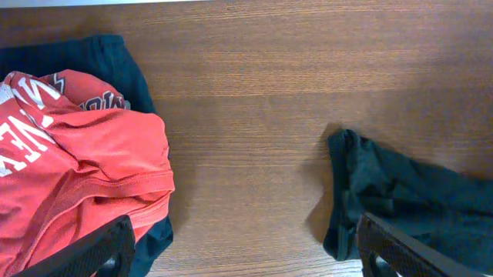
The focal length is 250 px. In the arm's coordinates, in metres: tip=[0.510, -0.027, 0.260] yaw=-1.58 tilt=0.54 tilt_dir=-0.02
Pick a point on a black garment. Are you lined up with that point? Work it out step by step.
Black garment: pixel (96, 56)
Spot straight below the gripper: (245, 177)
Gap right in the image ≈ -0.196 m
Gap up in the image ≈ 0.159 m
Image right, in the arm's axes = (cos(yaw), sin(yaw)) = (cos(-1.58), sin(-1.58)) = (-0.009, -1.000)
Image up, in the arm's axes = (-sin(yaw), cos(yaw)) = (1.000, -0.009)
Move = gap right × image right + gap up × image up = -0.196 × (-0.009, -1.000) + 0.159 × (1.000, -0.009) = (0.161, 0.195) m
Goal = tip + move = (0.510, -0.027) + (0.161, 0.195) = (0.671, 0.168) m
Distance to move = √(0.161² + 0.195²) = 0.253 m
Lined up (within 0.02 m)? 0.253 ≥ 0.02, so no
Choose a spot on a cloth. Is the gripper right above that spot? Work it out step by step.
Cloth: pixel (430, 200)
Spot straight below the gripper: (245, 177)
Gap right in the image ≈ 0.256 m
Gap up in the image ≈ -0.029 m
Image right, in the arm's axes = (cos(yaw), sin(yaw)) = (cos(-1.58), sin(-1.58)) = (-0.009, -1.000)
Image up, in the arm's axes = (-sin(yaw), cos(yaw)) = (1.000, -0.009)
Move = gap right × image right + gap up × image up = 0.256 × (-0.009, -1.000) + (-0.029) × (1.000, -0.009) = (-0.031, -0.256) m
Goal = tip + move = (0.510, -0.027) + (-0.031, -0.256) = (0.479, -0.283) m
Distance to move = √((-0.031)² + (-0.256)²) = 0.258 m
Lined up (within 0.02 m)? 0.258 ≥ 0.02, so no
